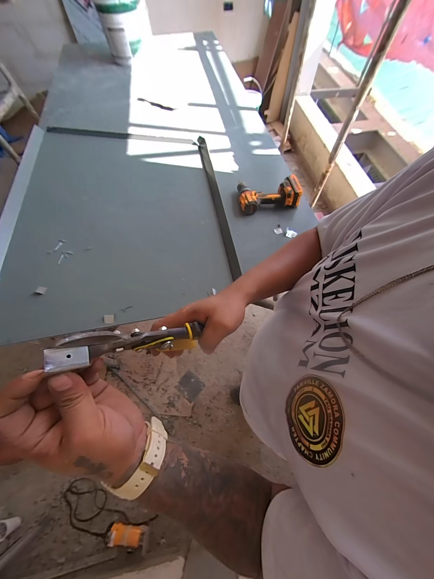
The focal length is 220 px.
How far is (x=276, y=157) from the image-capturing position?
107.3cm

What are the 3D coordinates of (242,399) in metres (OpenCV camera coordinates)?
(0.072, 0.298, 0.573)

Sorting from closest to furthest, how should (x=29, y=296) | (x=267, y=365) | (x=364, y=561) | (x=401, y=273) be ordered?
(x=364, y=561)
(x=401, y=273)
(x=267, y=365)
(x=29, y=296)

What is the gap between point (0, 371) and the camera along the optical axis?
55.82 inches

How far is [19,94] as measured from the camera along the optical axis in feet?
5.544

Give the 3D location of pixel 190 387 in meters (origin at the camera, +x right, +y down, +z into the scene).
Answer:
(-0.163, 0.621, 1.345)

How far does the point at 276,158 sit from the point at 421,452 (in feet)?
3.963

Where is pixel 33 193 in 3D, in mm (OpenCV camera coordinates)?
(-765, -400, 938)

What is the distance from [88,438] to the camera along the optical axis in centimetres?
18.1

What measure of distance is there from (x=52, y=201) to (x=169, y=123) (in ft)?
2.340

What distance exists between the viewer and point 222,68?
1.595 m

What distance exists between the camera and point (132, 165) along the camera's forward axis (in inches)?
40.22

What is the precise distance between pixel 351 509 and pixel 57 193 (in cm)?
125.0

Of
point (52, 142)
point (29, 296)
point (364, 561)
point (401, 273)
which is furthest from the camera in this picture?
point (52, 142)

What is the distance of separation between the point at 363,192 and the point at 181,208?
196.6cm

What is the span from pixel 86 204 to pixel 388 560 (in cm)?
115.8

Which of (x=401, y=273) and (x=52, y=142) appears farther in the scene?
(x=52, y=142)

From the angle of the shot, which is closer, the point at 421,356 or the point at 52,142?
the point at 421,356

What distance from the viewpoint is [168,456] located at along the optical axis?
245 millimetres

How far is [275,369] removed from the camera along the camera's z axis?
317 mm

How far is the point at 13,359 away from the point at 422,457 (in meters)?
2.026

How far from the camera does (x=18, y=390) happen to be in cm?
17.0

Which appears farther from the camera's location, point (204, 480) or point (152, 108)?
point (152, 108)
